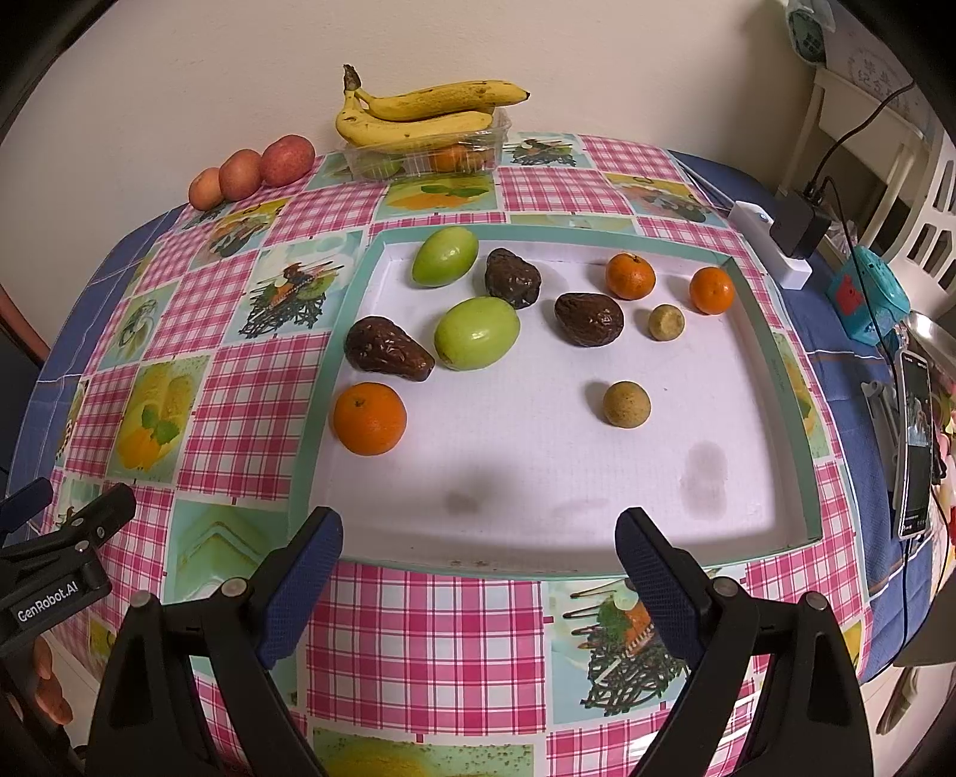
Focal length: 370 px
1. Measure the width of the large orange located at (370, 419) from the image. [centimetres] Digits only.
3.8
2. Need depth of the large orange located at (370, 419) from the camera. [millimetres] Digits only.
177
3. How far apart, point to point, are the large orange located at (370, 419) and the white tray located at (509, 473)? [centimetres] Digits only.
7.7
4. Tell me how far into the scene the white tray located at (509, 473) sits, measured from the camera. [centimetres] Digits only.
19.0
